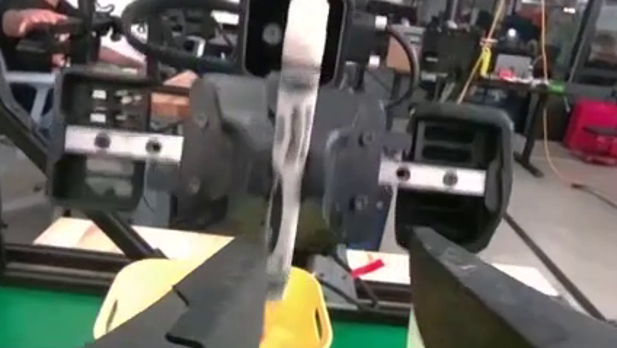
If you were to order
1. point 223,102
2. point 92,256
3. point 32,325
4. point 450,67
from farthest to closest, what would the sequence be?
point 450,67
point 92,256
point 32,325
point 223,102

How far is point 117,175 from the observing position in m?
0.193

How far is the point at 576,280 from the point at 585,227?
86.5 cm

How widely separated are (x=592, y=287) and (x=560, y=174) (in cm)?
203.3

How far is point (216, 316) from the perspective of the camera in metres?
0.066

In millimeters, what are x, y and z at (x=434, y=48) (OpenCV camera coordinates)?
(978, -975, 3685)

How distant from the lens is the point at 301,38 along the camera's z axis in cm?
9.3

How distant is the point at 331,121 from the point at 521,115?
4797mm

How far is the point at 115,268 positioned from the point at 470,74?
11.753 feet

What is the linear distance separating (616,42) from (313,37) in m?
5.466

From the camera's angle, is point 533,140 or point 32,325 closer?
point 32,325

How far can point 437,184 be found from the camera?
19.3cm

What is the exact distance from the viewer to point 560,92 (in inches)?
162.62

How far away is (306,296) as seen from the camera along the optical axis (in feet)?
1.632

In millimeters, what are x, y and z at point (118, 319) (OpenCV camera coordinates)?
(-183, 140, 451)

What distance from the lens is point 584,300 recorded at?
2241mm

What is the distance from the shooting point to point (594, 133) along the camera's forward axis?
453.0 centimetres

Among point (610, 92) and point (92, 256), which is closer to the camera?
point (92, 256)

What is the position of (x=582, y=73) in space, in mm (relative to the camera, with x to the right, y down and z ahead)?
(2679, -982, 4615)

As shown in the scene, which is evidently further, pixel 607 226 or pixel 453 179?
pixel 607 226

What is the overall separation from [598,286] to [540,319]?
109.58 inches

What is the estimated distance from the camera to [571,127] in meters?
4.639

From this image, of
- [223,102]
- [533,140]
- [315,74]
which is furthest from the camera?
[533,140]
